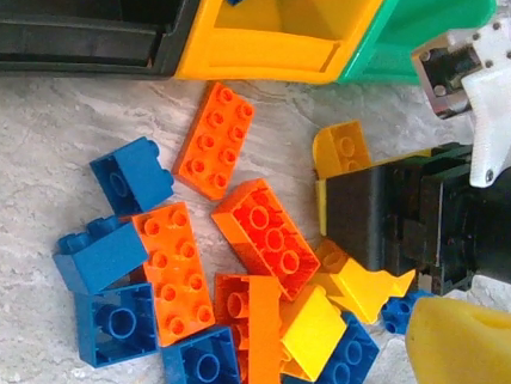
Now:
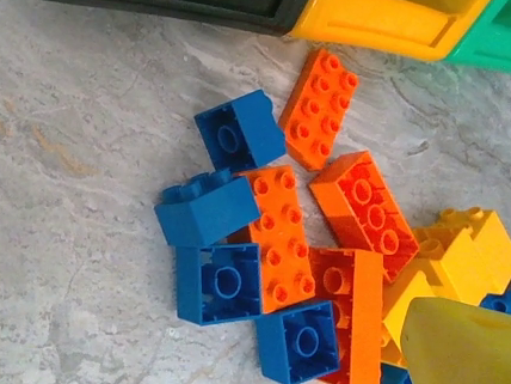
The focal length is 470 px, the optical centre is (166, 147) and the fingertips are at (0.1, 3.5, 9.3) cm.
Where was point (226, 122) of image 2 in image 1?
[114, 170]
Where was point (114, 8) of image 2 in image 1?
out of view
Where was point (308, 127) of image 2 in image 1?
[204, 161]
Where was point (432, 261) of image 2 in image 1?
[332, 275]
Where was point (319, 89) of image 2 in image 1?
[213, 123]
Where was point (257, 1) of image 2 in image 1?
[134, 53]
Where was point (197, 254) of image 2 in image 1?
[89, 300]
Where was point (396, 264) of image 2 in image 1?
[297, 282]
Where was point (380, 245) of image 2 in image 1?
[280, 266]
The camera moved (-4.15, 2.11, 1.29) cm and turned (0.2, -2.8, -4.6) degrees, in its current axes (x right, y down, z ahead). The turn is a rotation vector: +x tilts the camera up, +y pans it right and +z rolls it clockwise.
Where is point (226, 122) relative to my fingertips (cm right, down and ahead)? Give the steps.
In image 1: (114, 170)
Lens distortion: small
With the camera's turn undone = (114, 170) rotated by (-0.2, 2.8, 4.6) degrees = (135, 168)
Parallax in x = 135 − 226 = -91 px
Pixels from centre = 135 − 166 = -31 px
Depth = (focal length × move right − pixels from centre × move ahead) ÷ parallax = (470 × (-4.15) − (-31) × 1.29) ÷ (-91) = (-1950.5 − (-39.99)) ÷ (-91) = -1910.51 ÷ (-91) = 21.0 cm
Right of the camera = (x − centre x) × depth ÷ focal length = (226 − 166) × 21.0 ÷ 470 = 2.7 cm
Down from the camera = (y − centre y) × depth ÷ focal length = (122 − 147) × 21.0 ÷ 470 = -1.1 cm
Offset = (right, down, depth) − fingertips = (2.7, -1.1, 21.0) − (0.1, 3.5, 9.3) = (2.6, -4.6, 11.7) cm
Is that point where the fingertips would close? no
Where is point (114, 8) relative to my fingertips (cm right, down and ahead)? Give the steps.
In image 1: out of view, so can't triangulate
Depth by eye ≈ 18.9 cm
Right of the camera = (x − centre x) × depth ÷ focal length = (114 − 166) × 18.9 ÷ 470 = -2.1 cm
Down from the camera = (y − centre y) × depth ÷ focal length = (8 − 147) × 18.9 ÷ 470 = -5.6 cm
Offset = (right, down, depth) − fingertips = (-2.1, -5.6, 18.9) − (0.1, 3.5, 9.3) = (-2.2, -9.1, 9.6) cm
Is that point where the fingertips would close? no
